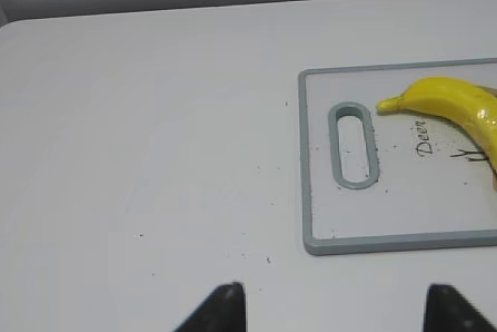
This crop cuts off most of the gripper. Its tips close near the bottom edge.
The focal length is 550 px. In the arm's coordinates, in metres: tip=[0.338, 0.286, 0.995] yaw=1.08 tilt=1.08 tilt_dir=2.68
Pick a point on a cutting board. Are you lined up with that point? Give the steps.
Cutting board: pixel (433, 241)
Going straight down, the gripper lands: below the image
Error right in the image ≈ 0.068 m
Error up in the image ≈ 0.174 m
Image right, in the arm's axes = (cos(yaw), sin(yaw)) = (cos(1.08), sin(1.08)) = (0.471, 0.882)
Image up, in the arm's axes = (-sin(yaw), cos(yaw)) = (-0.882, 0.471)
Move = error right * image right + error up * image up = 0.068 * (0.471, 0.882) + 0.174 * (-0.882, 0.471) = (-0.121, 0.142) m
Goal = tip + move = (0.338, 0.286) + (-0.121, 0.142) = (0.217, 0.428) m
Distance to move = sqrt((-0.121)^2 + 0.142^2) = 0.187 m
Lined up (within 0.02 m)? 0.187 >= 0.02, so no
